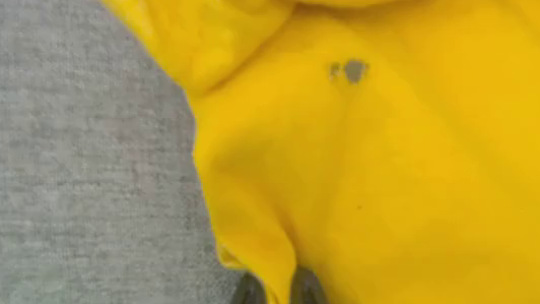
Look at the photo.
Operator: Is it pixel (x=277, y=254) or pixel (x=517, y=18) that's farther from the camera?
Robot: pixel (x=517, y=18)
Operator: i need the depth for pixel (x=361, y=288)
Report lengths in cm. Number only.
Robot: 9.3
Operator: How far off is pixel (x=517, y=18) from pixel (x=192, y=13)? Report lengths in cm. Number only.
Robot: 7.9
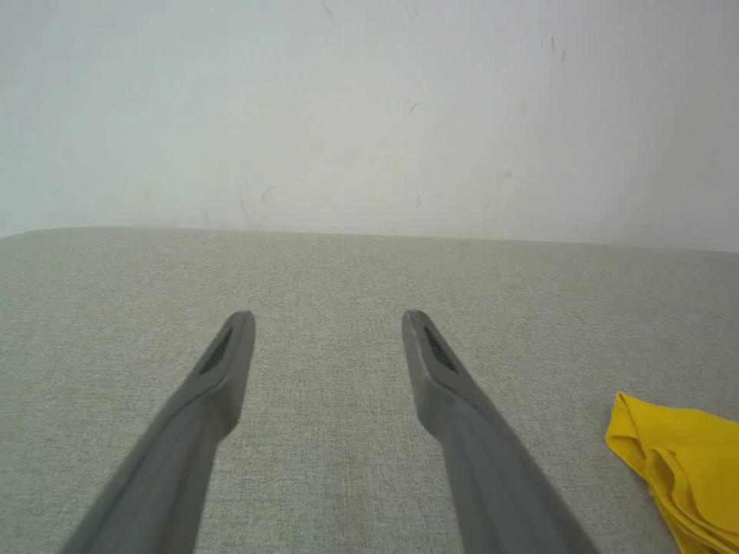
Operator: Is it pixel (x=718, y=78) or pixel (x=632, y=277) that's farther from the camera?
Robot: pixel (x=718, y=78)
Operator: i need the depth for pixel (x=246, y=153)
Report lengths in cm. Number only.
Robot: 52.6
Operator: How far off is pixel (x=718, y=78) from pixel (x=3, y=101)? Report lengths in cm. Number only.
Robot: 96.2
